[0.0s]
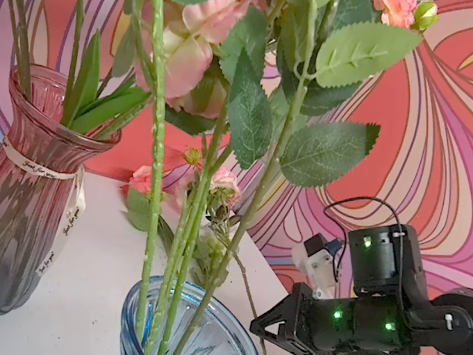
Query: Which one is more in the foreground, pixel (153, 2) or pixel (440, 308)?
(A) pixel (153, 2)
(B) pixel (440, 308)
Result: (A) pixel (153, 2)
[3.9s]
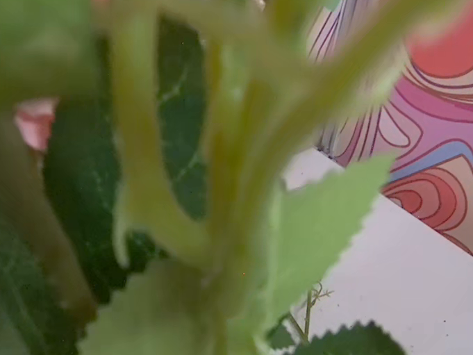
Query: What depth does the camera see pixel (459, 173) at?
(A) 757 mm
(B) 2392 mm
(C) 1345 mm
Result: (A) 757 mm
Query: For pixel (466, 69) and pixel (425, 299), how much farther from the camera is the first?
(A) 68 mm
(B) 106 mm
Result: (B) 106 mm
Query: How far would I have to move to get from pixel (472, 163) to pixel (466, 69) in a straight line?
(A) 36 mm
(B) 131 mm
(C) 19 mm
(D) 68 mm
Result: (B) 131 mm
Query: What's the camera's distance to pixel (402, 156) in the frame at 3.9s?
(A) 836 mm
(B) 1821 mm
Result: (A) 836 mm
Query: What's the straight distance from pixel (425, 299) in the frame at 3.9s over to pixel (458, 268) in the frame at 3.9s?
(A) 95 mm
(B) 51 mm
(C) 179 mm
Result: (A) 95 mm
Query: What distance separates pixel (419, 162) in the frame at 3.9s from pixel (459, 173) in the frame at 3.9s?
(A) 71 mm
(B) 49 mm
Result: (A) 71 mm
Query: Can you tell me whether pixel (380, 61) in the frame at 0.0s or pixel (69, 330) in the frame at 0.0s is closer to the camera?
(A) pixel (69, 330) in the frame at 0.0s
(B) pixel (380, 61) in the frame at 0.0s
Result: (B) pixel (380, 61) in the frame at 0.0s
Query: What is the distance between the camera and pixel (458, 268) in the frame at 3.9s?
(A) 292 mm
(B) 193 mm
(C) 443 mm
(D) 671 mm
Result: (D) 671 mm
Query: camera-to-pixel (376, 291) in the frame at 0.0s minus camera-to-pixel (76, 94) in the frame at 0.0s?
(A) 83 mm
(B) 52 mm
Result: (A) 83 mm
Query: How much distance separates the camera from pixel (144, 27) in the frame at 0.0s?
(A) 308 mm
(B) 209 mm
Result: (B) 209 mm
